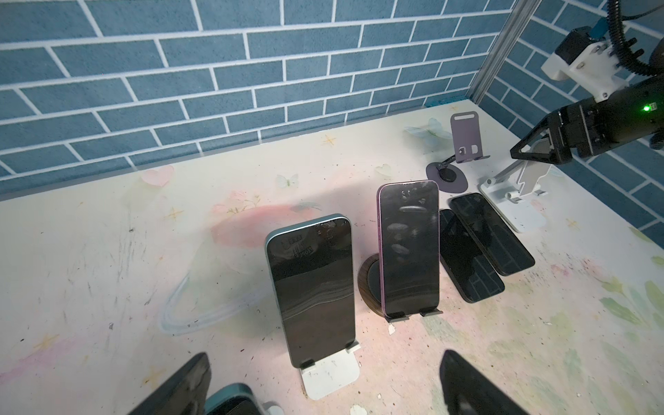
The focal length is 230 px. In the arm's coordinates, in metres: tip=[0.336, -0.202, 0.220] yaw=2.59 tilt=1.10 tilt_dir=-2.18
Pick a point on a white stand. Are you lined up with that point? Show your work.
White stand: at (333, 372)
Spot straight below the gripper: (306, 385)
Gap right in the picture ≈ 0.030 m
Gap up in the picture ≈ 0.011 m
Picture right, in the arm's axes = (cos(yaw), sin(yaw)) = (cos(2.59), sin(2.59)) = (-0.852, 0.524)
Picture up, in the arm's axes = (-sin(yaw), cos(yaw)) = (-0.524, -0.852)
Move = gap right × picture right + gap up × picture up = 0.030 × (-0.852, 0.524) + 0.011 × (-0.524, -0.852) = (-0.031, 0.006) m
Target = tip + move = (0.336, -0.202) + (-0.031, 0.006) = (0.305, -0.196) m
Distance to move = √((-0.031)² + 0.006²) = 0.032 m
Lined up (within 0.02 m)? 0.032 ≥ 0.02, so no
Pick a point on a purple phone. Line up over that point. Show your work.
Purple phone: at (409, 241)
Spot straight below the gripper: (306, 385)
Gap right in the picture ≈ 0.106 m
Gap up in the picture ≈ 0.120 m
Picture right, in the arm's axes = (cos(yaw), sin(yaw)) = (cos(2.59), sin(2.59)) = (-0.852, 0.524)
Picture up, in the arm's axes = (-sin(yaw), cos(yaw)) = (-0.524, -0.852)
Move = gap right × picture right + gap up × picture up = 0.106 × (-0.852, 0.524) + 0.120 × (-0.524, -0.852) = (-0.153, -0.047) m
Target = tip + move = (0.336, -0.202) + (-0.153, -0.047) = (0.183, -0.249) m
Distance to move = √((-0.153)² + (-0.047)²) = 0.160 m
Lined up to begin with (within 0.02 m)? 0.160 ≥ 0.02, so no
